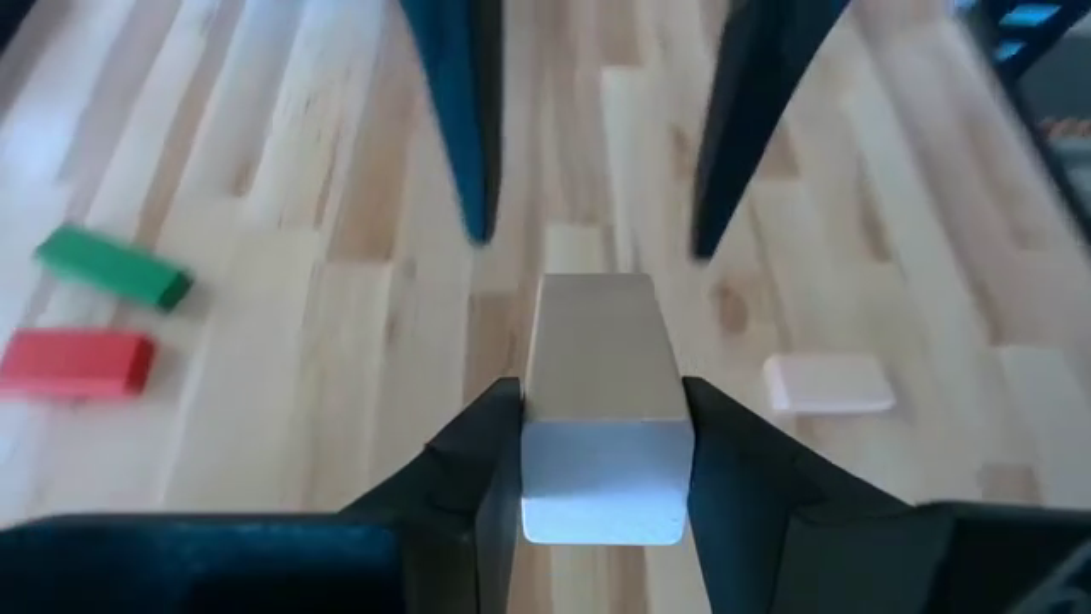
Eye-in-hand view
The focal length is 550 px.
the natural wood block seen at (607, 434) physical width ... 26 mm
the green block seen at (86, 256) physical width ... 26 mm
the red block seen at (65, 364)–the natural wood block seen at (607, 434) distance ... 300 mm
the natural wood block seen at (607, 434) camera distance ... 91 mm
